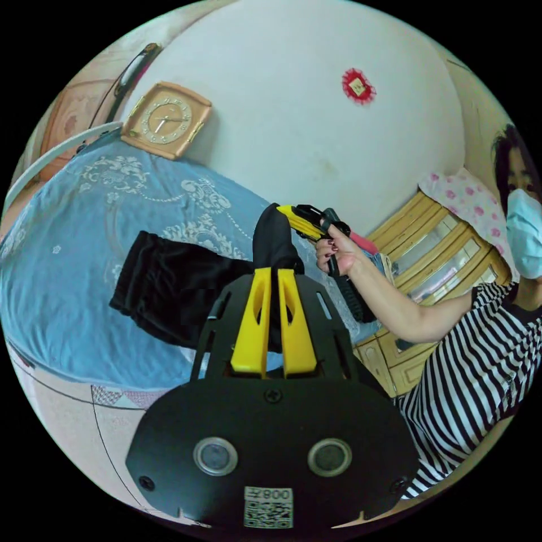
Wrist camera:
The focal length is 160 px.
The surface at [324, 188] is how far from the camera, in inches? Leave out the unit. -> 54.2
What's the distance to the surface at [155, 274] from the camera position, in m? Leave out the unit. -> 0.322
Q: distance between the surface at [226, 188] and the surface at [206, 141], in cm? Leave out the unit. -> 40.0
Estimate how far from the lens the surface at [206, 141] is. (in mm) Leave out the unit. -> 811
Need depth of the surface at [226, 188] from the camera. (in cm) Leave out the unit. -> 95.3
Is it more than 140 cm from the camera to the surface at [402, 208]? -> yep
